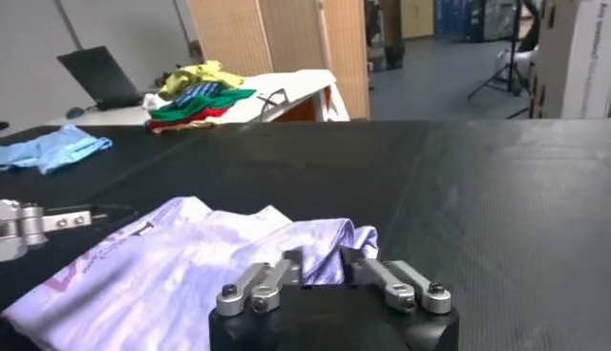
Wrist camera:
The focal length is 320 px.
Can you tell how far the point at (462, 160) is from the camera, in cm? 40.0 cm
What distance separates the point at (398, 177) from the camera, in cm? 39.6 cm
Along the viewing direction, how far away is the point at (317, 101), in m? 1.245 m
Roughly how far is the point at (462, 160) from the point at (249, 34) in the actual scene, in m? 2.269 m
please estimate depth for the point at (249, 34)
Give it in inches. 91.0 in
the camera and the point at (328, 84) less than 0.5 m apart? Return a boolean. false
